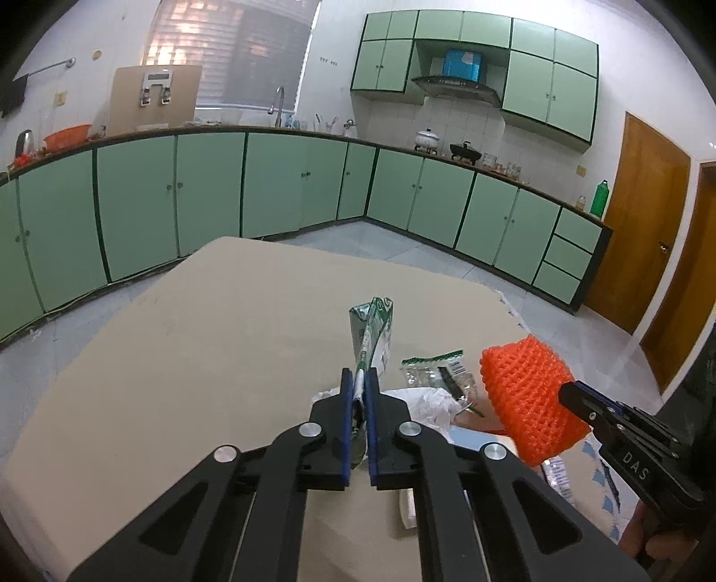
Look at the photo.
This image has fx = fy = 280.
the spot at pixel <452, 324> camera distance (cm): 35.0
the spot at pixel <369, 541> observed depth (cm): 12.6
the spot at pixel <181, 132> distance from lens (cm): 93.7
the spot at pixel <347, 203>/the spot at pixel <500, 395> farther from lens: spot at pixel <347, 203>
distance camera to the spot at pixel <556, 314> (cm): 163.0
